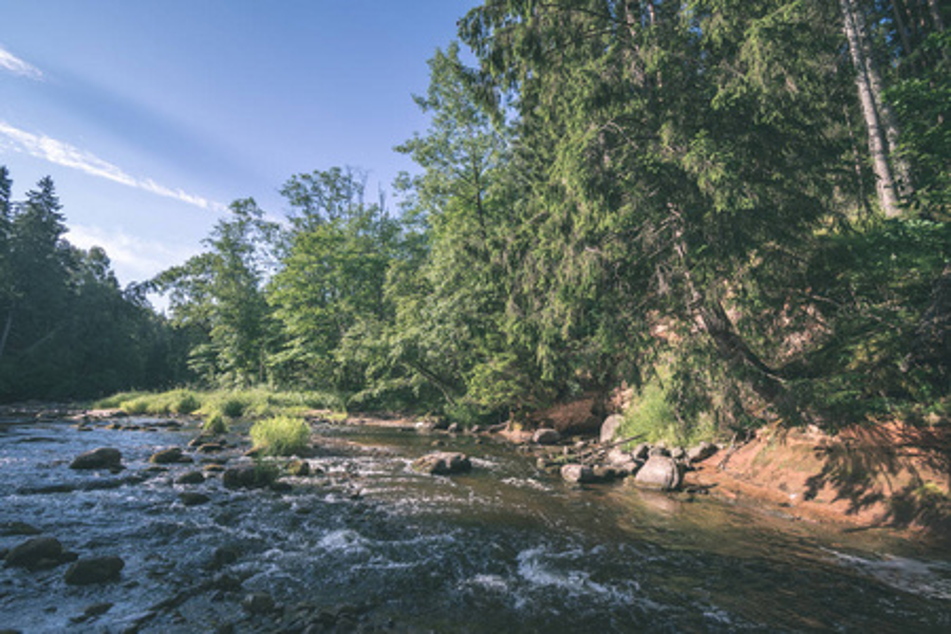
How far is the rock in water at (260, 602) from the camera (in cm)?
358.2
